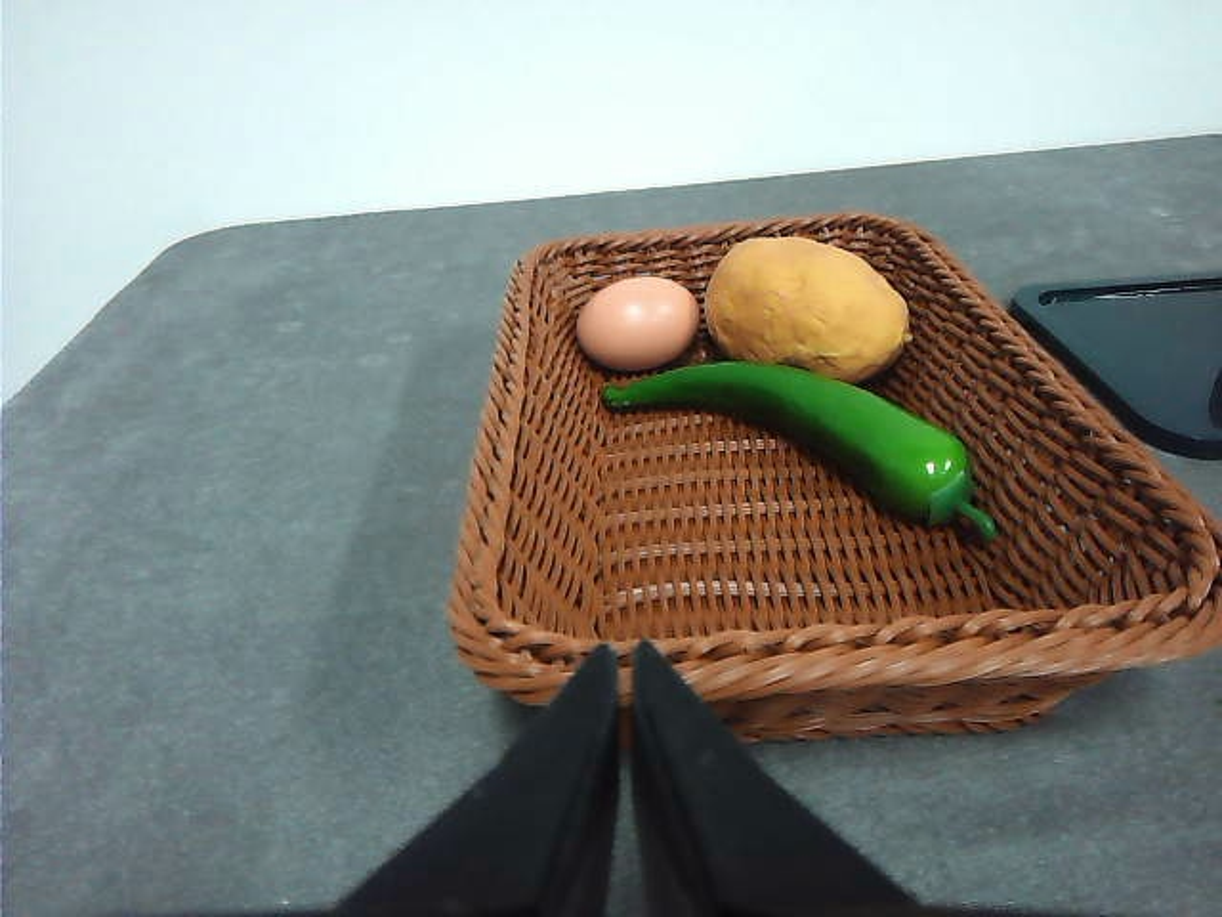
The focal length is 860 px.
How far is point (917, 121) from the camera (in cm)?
69.8
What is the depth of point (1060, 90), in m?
0.696
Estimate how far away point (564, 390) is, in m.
0.361
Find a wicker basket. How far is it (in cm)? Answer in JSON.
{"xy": [948, 648], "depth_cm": 19.7}
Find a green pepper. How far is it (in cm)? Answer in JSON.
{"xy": [902, 459], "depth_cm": 29.8}
